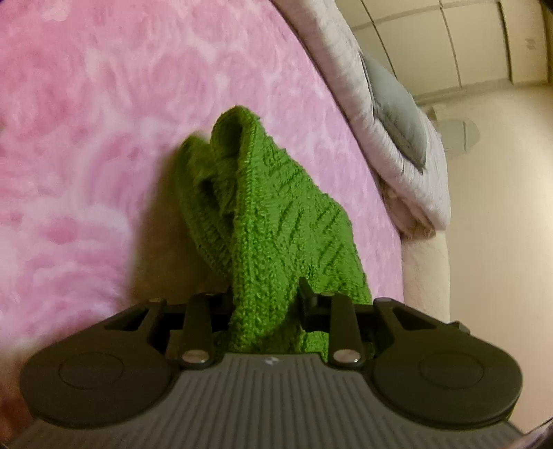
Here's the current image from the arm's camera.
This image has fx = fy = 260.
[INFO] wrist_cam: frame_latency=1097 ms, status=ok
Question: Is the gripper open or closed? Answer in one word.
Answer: Closed

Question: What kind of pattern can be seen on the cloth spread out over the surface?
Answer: It has a faint, mottled floral pattern.

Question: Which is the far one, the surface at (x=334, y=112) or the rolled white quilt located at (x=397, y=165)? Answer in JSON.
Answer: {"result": "rolled white quilt located at (x=397, y=165)"}

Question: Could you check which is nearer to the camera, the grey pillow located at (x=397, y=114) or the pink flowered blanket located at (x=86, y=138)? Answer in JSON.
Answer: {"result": "pink flowered blanket"}

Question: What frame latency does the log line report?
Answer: 1097 ms

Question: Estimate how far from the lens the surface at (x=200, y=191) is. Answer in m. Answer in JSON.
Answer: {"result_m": 0.164}

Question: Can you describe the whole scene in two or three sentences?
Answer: A black gripper is holding a bunched-up green fabric item above a pink patterned cover on what looks like a bed. Beyond it are a rolled or folded pale quilt and a grey cushion. Cream panels and a plain pale wall are visible in the background.

